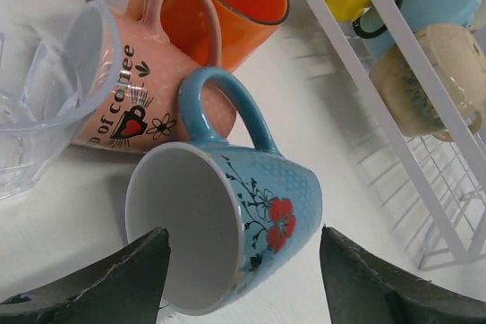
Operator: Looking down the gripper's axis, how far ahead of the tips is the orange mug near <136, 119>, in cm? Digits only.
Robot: 5.0
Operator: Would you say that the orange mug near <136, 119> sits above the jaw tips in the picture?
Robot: yes
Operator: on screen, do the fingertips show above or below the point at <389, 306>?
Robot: above
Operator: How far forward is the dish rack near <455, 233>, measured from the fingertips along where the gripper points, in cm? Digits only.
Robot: 10.8
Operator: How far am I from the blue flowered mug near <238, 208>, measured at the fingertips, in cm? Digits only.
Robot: 1.6
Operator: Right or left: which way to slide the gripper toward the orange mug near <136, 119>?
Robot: left
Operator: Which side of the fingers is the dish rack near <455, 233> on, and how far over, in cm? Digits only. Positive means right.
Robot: 20.3
